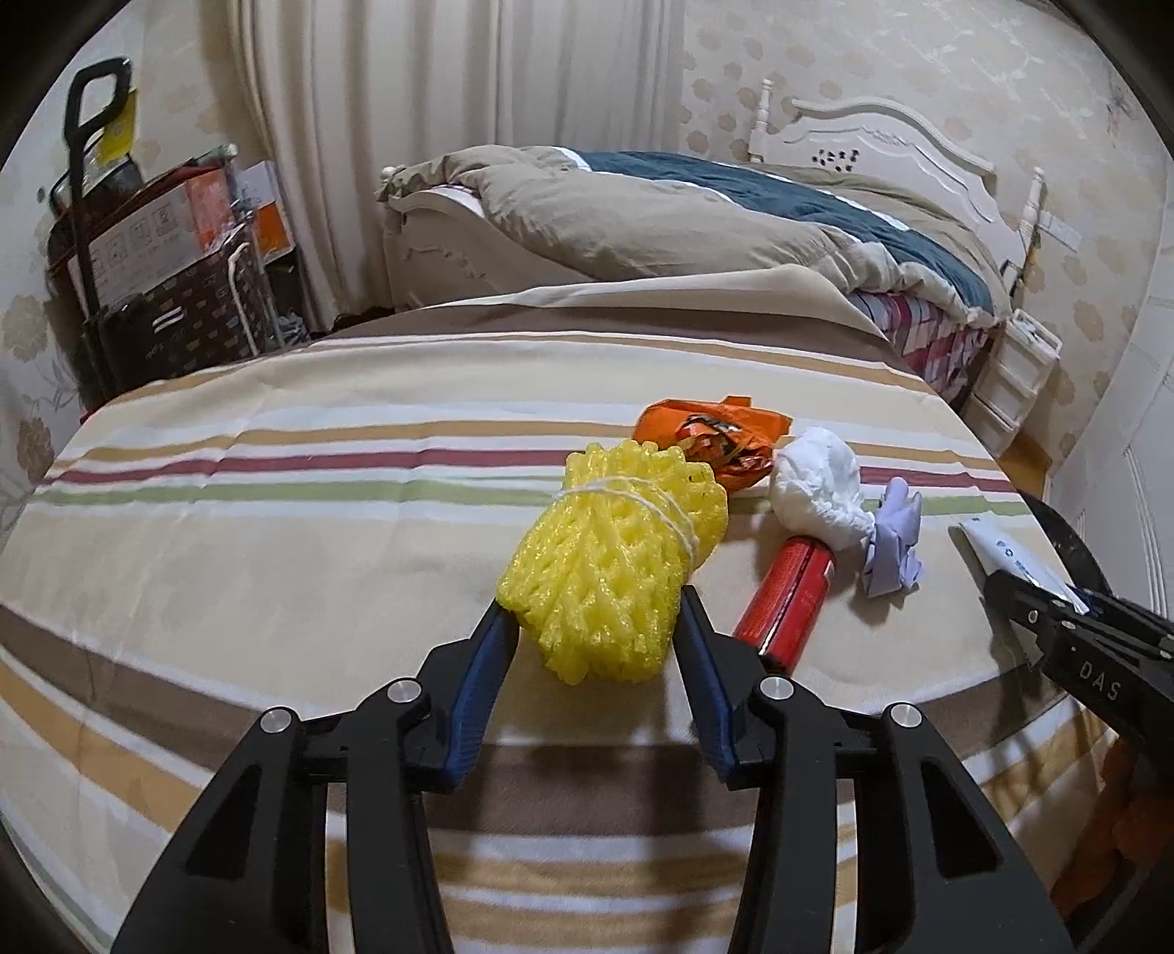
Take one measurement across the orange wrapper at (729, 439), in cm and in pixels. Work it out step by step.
True size ≈ 5.1 cm
Edge pixels: (655, 403), (773, 461)
Size in the image = sqrt((773 - 655)^2 + (461 - 403)^2) = 131 px
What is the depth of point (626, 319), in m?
0.29
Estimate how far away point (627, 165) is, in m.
0.86
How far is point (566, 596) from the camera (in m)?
0.10
